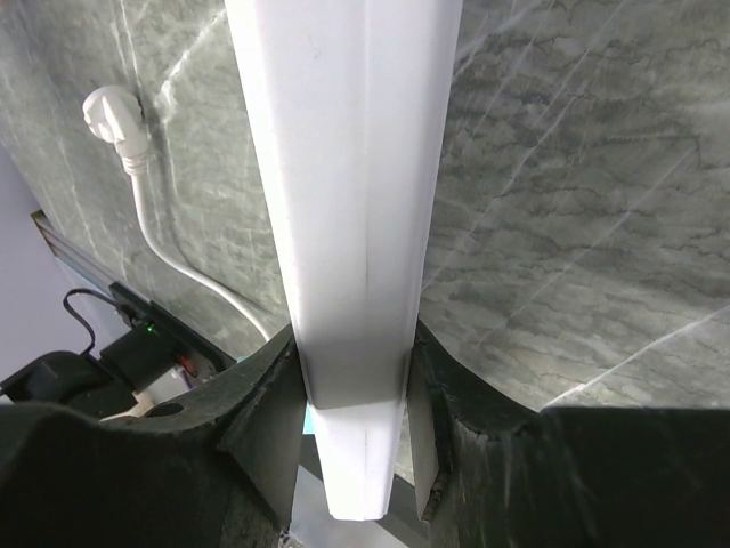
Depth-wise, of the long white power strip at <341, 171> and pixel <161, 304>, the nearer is the long white power strip at <341, 171>.
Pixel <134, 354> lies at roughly 46.8 cm from the camera.
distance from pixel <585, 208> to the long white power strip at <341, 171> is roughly 9.6 cm
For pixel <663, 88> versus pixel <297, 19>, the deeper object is pixel <663, 88>.
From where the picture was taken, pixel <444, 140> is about 15.8 cm away.
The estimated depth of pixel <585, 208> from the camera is 14.1 cm.
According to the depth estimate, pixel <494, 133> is 14.6 cm from the camera.
